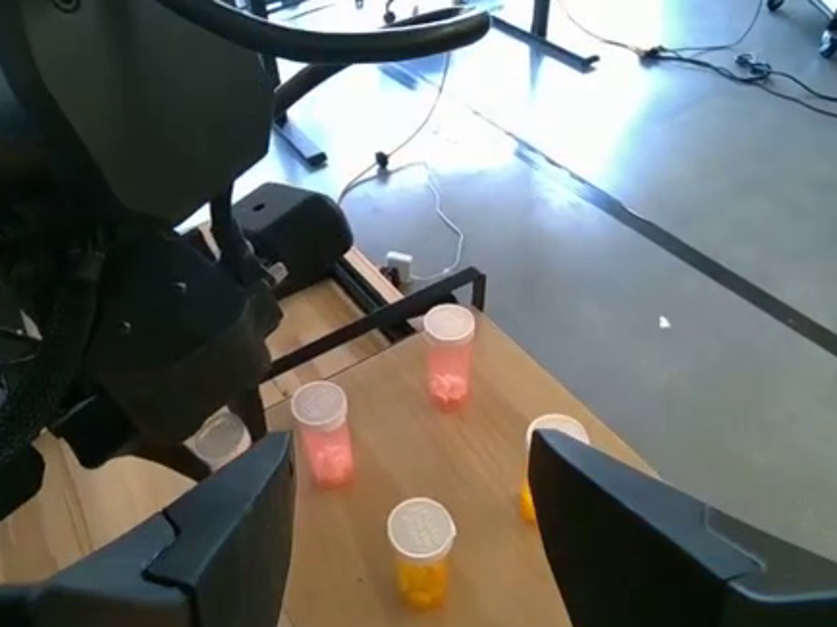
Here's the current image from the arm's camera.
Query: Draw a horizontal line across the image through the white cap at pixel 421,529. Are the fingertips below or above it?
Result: above
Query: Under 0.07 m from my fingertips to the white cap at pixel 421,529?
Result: no
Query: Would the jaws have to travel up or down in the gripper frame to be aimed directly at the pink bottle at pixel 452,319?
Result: down
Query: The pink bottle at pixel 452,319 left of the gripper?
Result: no
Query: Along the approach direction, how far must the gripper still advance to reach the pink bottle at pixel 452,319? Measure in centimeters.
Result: 21.5
